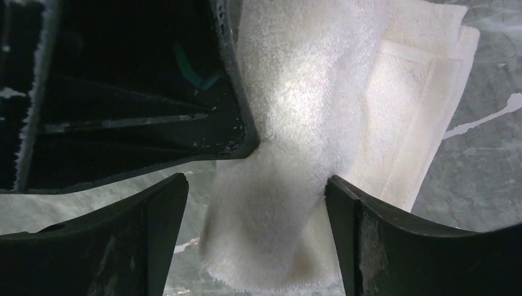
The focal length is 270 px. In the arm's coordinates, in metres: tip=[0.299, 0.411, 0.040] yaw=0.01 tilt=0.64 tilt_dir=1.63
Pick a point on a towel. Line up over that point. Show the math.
Towel: pixel (316, 64)
Spot straight below the gripper: (255, 180)
Error right in the picture ≈ 0.027 m
Error up in the picture ≈ 0.060 m
Picture right, in the arm's axes = (cos(yaw), sin(yaw)) = (cos(0.01), sin(0.01)) = (1.000, 0.010)
Picture up, in the arm's axes = (-sin(yaw), cos(yaw)) = (-0.010, 1.000)
Move = error right × picture right + error up × picture up = 0.027 × (1.000, 0.010) + 0.060 × (-0.010, 1.000) = (0.026, 0.060) m
Target = tip + move = (0.299, 0.411) + (0.026, 0.060) = (0.325, 0.471) m
Distance to move = √(0.026² + 0.060²) = 0.065 m
Lined up to begin with (within 0.02 m)? 0.065 ≥ 0.02, so no
